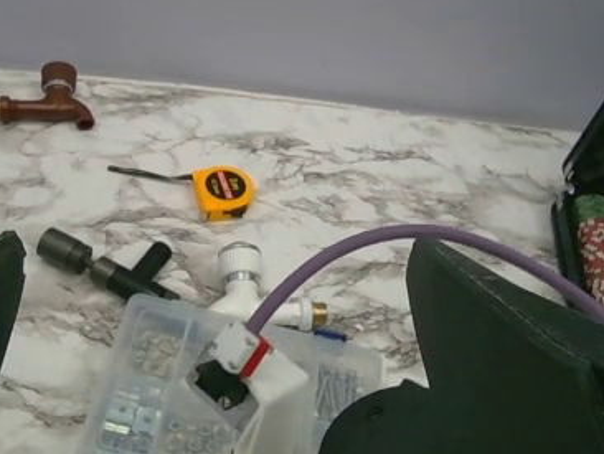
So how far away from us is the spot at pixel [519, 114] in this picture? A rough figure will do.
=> 82 cm
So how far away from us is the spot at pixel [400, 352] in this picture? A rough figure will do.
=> 57 cm
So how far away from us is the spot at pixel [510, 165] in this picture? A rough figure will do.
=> 77 cm
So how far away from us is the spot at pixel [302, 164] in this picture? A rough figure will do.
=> 70 cm
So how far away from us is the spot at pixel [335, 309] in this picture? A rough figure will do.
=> 59 cm
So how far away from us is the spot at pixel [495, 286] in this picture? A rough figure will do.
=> 11 cm
